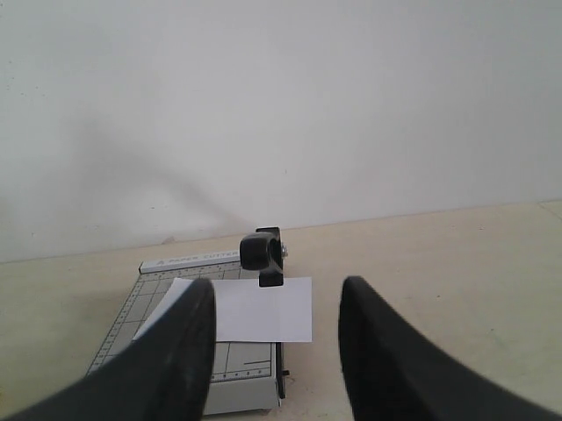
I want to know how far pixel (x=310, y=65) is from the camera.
Looks like 604 millimeters.
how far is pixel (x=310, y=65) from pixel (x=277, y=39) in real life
Roughly 56 millimeters.
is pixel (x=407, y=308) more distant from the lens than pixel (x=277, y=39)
No.
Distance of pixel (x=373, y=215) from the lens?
The depth is 703 millimeters.
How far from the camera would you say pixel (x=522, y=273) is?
Roughly 523 millimeters from the viewpoint.
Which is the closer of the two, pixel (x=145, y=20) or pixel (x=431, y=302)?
It looks like pixel (x=431, y=302) is nearer.
